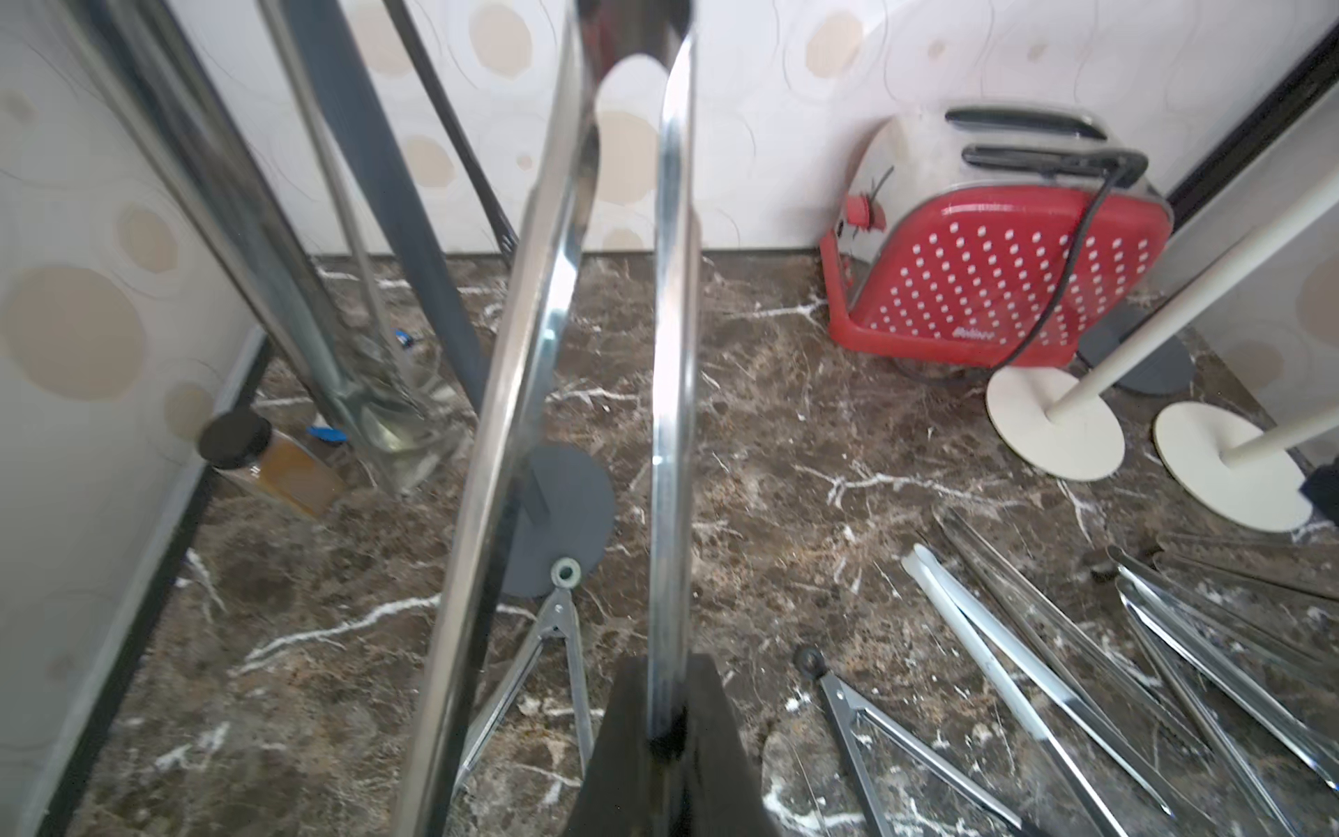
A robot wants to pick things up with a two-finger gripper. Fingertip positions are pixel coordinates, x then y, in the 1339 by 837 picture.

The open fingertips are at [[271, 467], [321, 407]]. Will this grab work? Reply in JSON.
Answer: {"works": false, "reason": "finger_hits_object"}

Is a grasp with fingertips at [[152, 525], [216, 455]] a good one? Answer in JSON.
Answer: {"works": false, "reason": "finger_hits_object"}

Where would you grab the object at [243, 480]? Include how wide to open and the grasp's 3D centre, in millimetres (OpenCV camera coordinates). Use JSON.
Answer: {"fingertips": [[218, 492], [294, 424]], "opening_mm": 66, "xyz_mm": [-318, 29, 366]}

